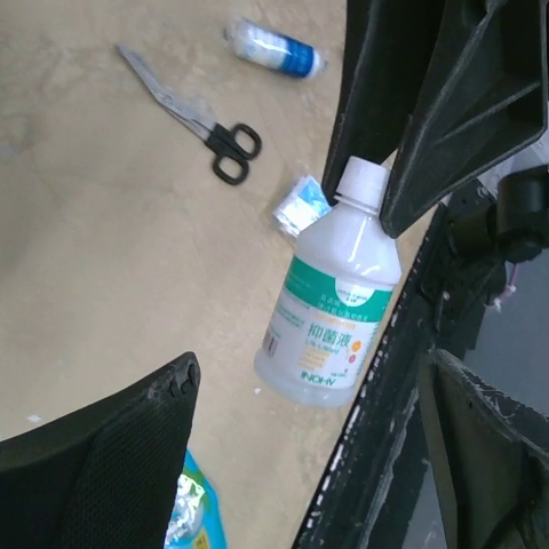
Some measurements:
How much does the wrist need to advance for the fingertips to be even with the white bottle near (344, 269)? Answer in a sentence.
The approach depth from the fingertips to the white bottle near (344, 269) is about 45 mm.

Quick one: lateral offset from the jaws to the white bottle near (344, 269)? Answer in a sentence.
The off-center distance of the white bottle near (344, 269) from the gripper centerline is 8 mm right.

